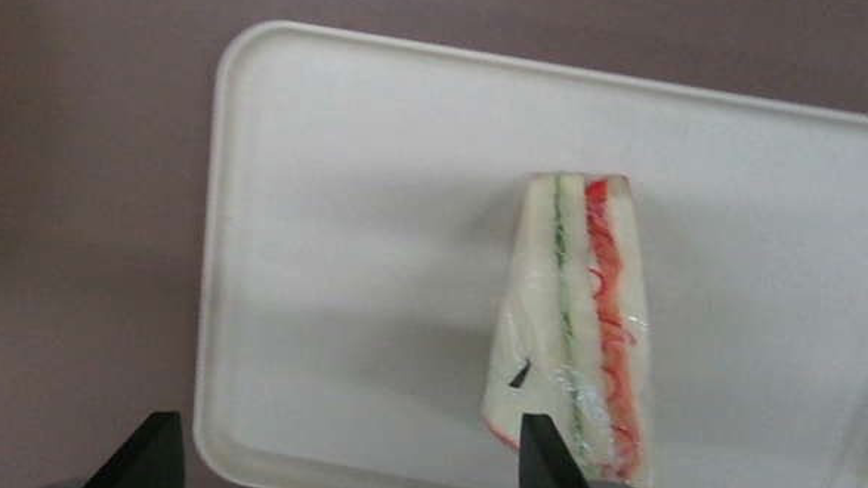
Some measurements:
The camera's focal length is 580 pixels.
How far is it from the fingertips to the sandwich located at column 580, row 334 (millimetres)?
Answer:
Approx. 114 mm
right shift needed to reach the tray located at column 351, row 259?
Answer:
No
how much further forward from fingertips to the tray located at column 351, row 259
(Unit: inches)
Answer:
Approx. 6.0 in
